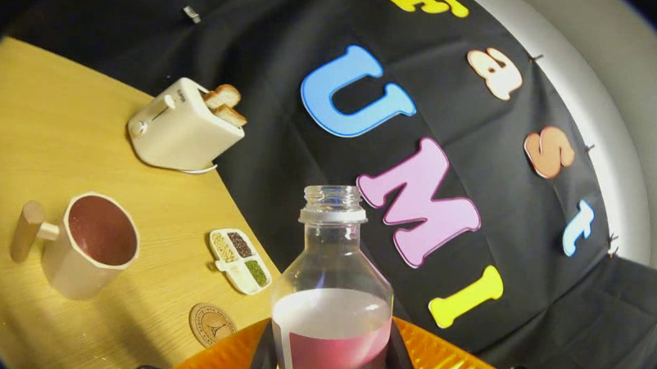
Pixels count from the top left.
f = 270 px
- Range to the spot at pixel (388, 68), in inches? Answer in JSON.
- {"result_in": 32.4}
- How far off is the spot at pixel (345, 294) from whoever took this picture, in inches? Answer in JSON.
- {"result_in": 4.0}
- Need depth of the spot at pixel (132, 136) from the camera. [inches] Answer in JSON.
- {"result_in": 16.8}
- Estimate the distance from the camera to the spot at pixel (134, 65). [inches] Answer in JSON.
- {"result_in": 31.8}
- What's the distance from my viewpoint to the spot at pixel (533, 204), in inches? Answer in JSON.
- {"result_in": 30.1}
